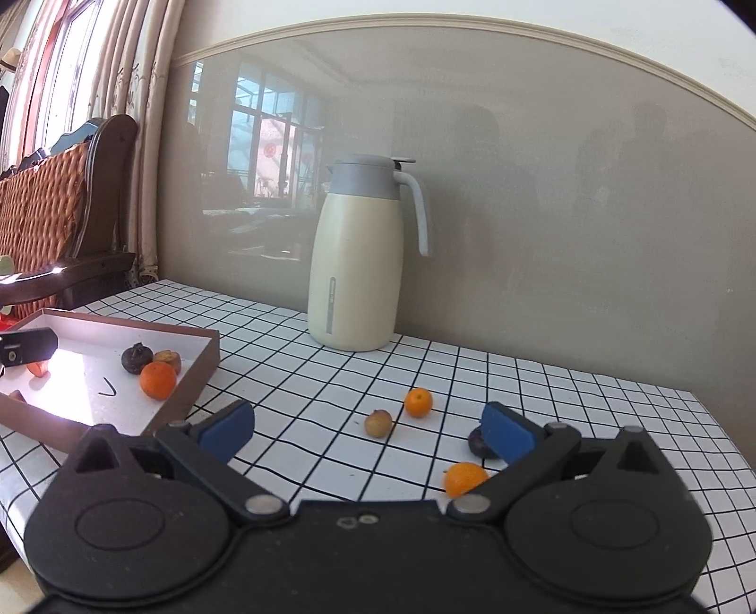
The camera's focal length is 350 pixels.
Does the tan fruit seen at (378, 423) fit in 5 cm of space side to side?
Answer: yes
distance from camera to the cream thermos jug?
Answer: 46.1 cm
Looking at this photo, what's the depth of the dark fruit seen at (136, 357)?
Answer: 35.1 cm
